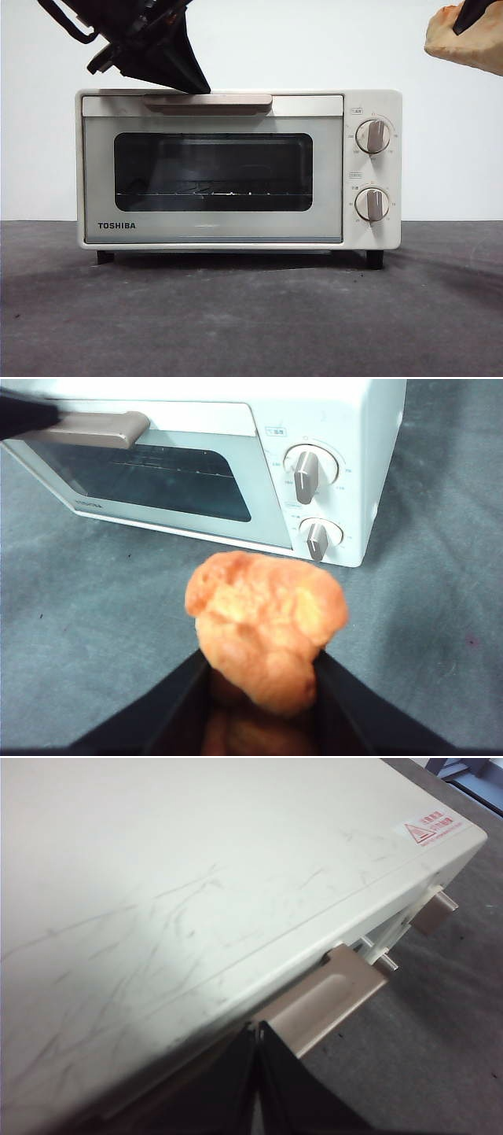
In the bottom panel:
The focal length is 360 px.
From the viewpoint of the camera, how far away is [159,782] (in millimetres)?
184

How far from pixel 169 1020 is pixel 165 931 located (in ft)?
0.11

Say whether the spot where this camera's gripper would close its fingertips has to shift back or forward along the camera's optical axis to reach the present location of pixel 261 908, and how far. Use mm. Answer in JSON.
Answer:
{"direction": "forward", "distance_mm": 26}

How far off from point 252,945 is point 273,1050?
50 mm

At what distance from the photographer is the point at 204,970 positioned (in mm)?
126

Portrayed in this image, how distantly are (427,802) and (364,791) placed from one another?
45 millimetres

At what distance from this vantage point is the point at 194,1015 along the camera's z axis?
0.12m

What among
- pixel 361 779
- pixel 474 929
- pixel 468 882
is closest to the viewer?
pixel 361 779

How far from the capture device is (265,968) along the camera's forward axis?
13.2 centimetres

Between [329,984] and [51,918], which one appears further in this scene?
[329,984]

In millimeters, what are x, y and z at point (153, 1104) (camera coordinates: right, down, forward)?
(-33, 51, 115)

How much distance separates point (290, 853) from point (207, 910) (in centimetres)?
5.7

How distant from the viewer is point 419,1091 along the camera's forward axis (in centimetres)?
33.7

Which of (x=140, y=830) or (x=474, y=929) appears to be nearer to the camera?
(x=140, y=830)

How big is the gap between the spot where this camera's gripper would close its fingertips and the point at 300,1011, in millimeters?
23

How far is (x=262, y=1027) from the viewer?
0.11 metres

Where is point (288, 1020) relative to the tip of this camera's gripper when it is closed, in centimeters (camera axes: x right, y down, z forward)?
(1.1, -0.1, 1.4)

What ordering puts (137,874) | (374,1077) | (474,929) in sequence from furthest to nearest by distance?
(474,929), (374,1077), (137,874)

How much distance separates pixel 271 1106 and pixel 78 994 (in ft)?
0.23

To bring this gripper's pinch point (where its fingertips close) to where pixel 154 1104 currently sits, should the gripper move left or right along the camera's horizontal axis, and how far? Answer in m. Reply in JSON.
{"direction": "left", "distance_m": 0.034}

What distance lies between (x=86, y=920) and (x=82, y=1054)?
0.05 metres

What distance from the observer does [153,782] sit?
18.3 centimetres

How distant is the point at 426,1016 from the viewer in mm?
392

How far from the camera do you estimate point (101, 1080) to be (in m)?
0.10

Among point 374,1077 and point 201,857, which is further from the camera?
point 374,1077

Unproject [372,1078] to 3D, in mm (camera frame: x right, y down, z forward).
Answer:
(107, 123, 336)

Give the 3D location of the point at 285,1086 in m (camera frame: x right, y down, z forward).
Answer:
(0.006, 0.031, 0.079)
